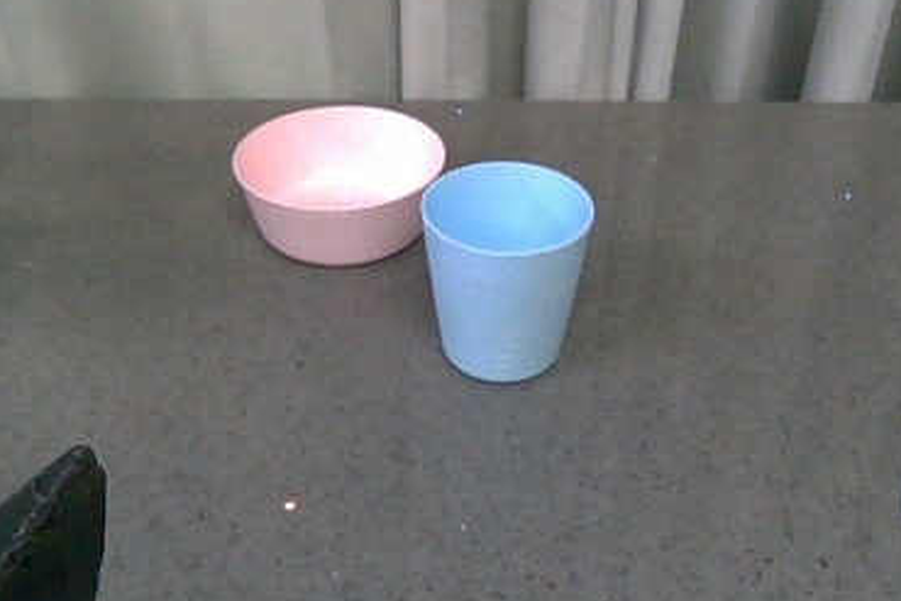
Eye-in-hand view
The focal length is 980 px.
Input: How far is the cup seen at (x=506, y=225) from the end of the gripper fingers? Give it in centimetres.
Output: 38.1 cm
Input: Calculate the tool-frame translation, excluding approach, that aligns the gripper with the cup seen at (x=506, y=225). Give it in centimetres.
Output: right 3.2 cm / down 15.9 cm
